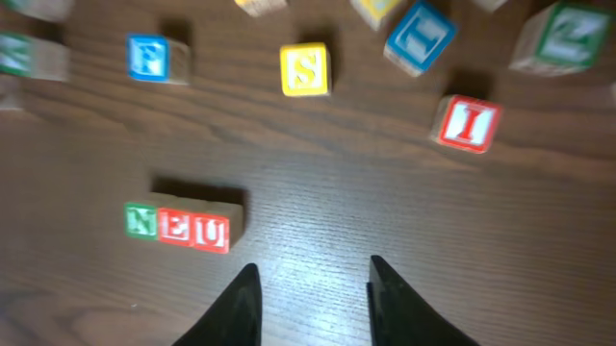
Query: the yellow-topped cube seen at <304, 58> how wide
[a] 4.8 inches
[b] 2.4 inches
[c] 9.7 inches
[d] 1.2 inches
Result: d
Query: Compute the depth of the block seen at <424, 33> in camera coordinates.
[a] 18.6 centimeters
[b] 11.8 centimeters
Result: a
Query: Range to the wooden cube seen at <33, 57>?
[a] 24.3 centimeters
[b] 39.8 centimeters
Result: a
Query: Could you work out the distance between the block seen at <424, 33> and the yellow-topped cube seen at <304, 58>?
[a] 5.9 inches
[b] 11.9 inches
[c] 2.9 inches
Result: c
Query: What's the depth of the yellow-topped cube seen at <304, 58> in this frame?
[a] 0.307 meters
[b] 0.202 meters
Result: b
